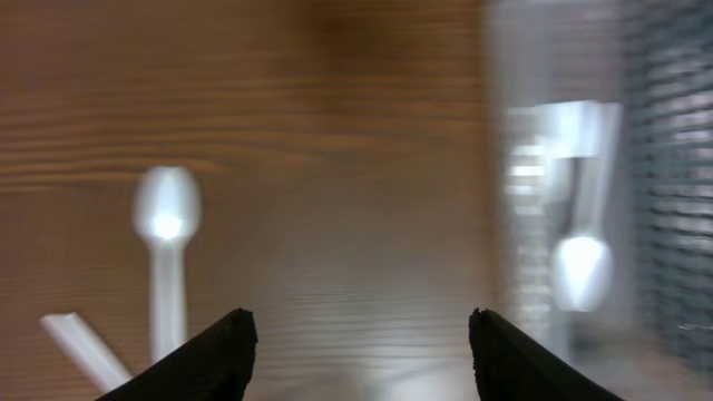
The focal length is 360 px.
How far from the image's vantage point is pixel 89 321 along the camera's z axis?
30.1 centimetres

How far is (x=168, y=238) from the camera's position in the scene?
0.296m

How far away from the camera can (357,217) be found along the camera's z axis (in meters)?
0.297

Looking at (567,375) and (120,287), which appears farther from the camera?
(120,287)

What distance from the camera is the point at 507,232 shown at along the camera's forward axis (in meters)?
0.299

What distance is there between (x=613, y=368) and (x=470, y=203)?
7.43 inches

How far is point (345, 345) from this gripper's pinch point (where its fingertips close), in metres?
0.226

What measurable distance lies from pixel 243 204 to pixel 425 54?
19.1 centimetres

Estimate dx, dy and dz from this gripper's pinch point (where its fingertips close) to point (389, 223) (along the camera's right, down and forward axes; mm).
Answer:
(26, -15, 203)

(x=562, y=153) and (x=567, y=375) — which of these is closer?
(x=567, y=375)

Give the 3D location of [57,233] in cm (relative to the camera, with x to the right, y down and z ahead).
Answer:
(-25.0, 2.7, 29.6)

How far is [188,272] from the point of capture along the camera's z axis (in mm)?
299

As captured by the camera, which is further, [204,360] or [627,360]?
[627,360]

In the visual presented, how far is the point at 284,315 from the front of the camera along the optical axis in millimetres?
302

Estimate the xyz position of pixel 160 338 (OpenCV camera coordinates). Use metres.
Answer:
(-0.167, 0.115, 0.302)

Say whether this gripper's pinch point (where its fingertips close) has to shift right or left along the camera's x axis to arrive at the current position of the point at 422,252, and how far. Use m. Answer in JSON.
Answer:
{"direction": "right", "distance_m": 0.054}

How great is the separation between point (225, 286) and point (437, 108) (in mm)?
227

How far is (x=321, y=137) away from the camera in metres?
0.293

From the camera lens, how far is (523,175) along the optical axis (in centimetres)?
29.6

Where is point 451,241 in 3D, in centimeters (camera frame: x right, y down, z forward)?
(7.6, 3.3, 29.9)

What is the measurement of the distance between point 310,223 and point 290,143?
0.220ft

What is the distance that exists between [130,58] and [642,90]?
0.407m

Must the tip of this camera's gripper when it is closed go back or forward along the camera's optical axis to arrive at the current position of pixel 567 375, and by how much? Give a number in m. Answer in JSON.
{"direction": "back", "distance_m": 0.035}

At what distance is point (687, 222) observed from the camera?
10.04 inches

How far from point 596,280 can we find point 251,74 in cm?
33.2
